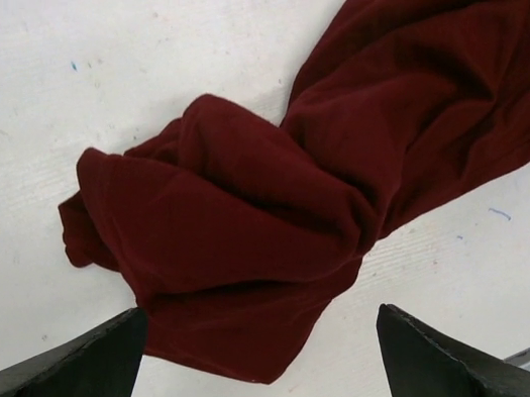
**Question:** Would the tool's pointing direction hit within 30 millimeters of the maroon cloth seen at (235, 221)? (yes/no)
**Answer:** No

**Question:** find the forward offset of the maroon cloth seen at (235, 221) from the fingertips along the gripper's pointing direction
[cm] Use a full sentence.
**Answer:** Moving straight along its axis, the tool tip reaches the level of the maroon cloth seen at (235, 221) after 8.8 centimeters.

